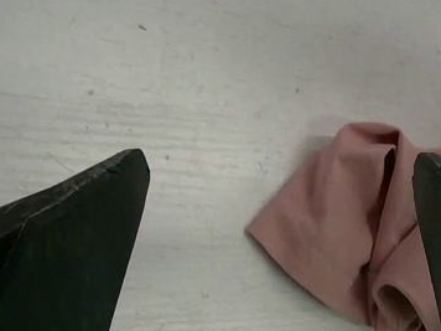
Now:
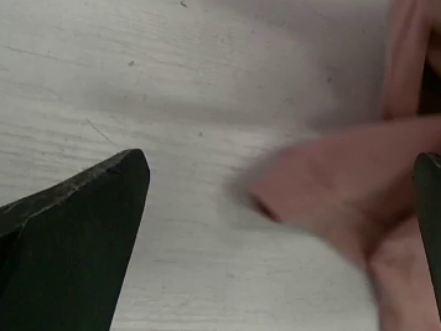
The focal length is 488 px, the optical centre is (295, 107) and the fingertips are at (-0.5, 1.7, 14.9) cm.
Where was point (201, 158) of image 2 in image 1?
[168, 181]
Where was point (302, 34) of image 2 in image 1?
[267, 46]
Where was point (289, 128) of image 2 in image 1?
[259, 143]
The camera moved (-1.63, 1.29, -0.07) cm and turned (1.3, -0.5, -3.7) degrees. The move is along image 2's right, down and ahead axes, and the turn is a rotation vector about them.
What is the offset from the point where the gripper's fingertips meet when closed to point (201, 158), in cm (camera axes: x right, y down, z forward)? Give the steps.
Same point in image 1: (168, 181)
Lens distortion: small
Without the rotation = (168, 181) rotated by (-1.3, 0.5, 3.7) degrees = (167, 184)
Disparity in x = 167 - 201 = -34 px
Pixels from centre = 167 - 295 = -128 px
Depth = (focal length * move right - pixels from centre * move ahead) / disparity = (488 * (-1.63) - (-128) * (-0.07)) / (-34) = (-795.44 - 8.96) / (-34) = -804.4 / (-34) = 23.7 cm
Right of the camera = (x - centre x) * depth / focal length = (201 - 295) * 23.7 / 488 = -4.6 cm
Down from the camera = (y - centre y) * depth / focal length = (158 - 107) * 23.7 / 488 = 2.5 cm
From the fingertips = (right, down, depth) - fingertips = (-4.6, 2.5, 23.7) - (-0.5, 1.7, 14.9) = (-4.1, 0.8, 8.8) cm
Between the fingers? no
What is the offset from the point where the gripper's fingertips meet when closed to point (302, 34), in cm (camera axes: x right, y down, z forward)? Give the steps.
Same point in image 1: (267, 46)
Lens distortion: small
Without the rotation = (267, 46) rotated by (-1.3, 0.5, 3.7) degrees = (275, 56)
Disparity in x = 275 - 302 = -27 px
Pixels from centre = 275 - 295 = -20 px
Depth = (focal length * move right - pixels from centre * move ahead) / disparity = (488 * (-1.63) - (-20) * (-0.07)) / (-27) = (-795.44 - 1.4) / (-27) = -796.84 / (-27) = 29.5 cm
Right of the camera = (x - centre x) * depth / focal length = (302 - 295) * 29.5 / 488 = 0.4 cm
Down from the camera = (y - centre y) * depth / focal length = (34 - 107) * 29.5 / 488 = -4.4 cm
From the fingertips = (right, down, depth) - fingertips = (0.4, -4.4, 29.5) - (-0.5, 1.7, 14.9) = (0.9, -6.1, 14.6) cm
Between the fingers? no
